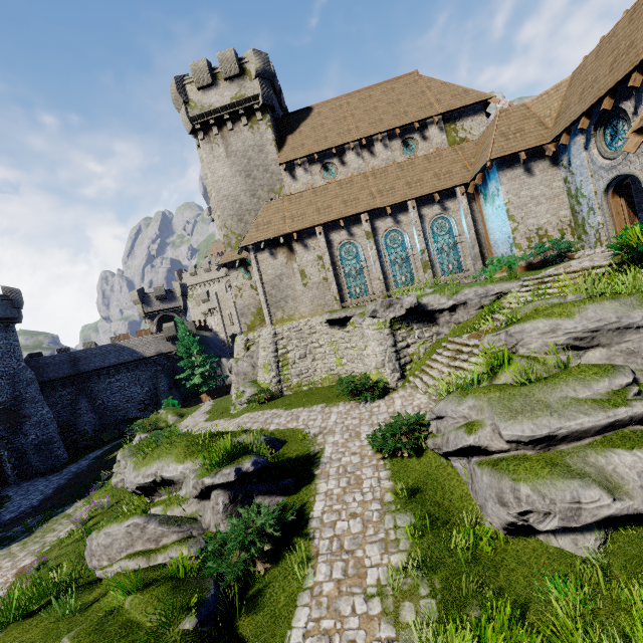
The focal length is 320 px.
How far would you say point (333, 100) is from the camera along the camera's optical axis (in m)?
26.5

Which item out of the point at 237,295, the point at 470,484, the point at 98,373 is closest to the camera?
the point at 470,484

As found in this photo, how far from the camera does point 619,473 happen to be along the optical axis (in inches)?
212

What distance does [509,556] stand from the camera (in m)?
5.94

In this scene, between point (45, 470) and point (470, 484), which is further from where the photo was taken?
point (45, 470)

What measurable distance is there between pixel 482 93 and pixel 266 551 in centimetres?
2859

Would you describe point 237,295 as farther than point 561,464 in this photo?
Yes

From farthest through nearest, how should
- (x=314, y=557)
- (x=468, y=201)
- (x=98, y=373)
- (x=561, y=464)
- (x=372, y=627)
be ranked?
(x=98, y=373), (x=468, y=201), (x=314, y=557), (x=561, y=464), (x=372, y=627)

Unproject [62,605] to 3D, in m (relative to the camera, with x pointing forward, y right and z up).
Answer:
(6.42, -5.16, -5.67)

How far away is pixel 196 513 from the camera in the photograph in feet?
28.0

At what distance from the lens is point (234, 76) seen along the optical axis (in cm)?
2388

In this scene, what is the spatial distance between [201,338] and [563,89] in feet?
141

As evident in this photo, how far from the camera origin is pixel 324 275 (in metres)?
21.3

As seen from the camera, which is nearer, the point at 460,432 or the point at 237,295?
the point at 460,432

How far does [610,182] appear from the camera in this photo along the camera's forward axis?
1363 cm

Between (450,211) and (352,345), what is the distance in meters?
10.5

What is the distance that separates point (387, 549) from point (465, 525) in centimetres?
180

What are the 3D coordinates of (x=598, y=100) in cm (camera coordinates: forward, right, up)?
(1285, 1106, 882)

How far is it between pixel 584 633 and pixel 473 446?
2.85 metres

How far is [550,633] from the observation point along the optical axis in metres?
4.36

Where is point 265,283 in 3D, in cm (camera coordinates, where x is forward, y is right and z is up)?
(2184, -379, 256)

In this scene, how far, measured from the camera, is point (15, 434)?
28.3 meters

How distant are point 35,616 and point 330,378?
49.4ft
